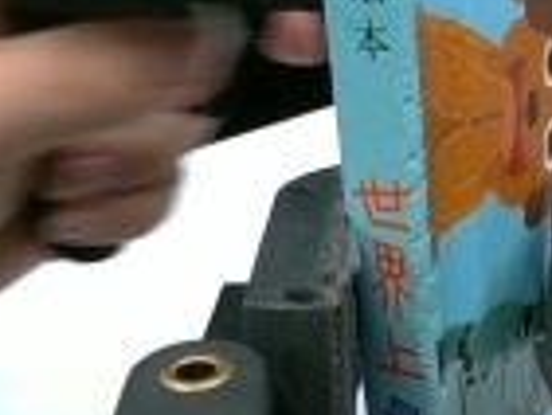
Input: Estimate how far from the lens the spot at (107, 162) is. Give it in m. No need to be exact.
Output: about 0.21 metres
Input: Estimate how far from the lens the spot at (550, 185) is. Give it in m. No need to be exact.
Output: about 0.10 metres
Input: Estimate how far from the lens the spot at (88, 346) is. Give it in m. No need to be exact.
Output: about 0.38 metres
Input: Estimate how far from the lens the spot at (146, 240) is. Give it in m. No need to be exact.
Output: about 0.44 metres
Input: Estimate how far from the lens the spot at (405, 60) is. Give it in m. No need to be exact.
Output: about 0.08 metres
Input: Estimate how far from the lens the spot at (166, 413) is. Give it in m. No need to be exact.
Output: about 0.07 metres
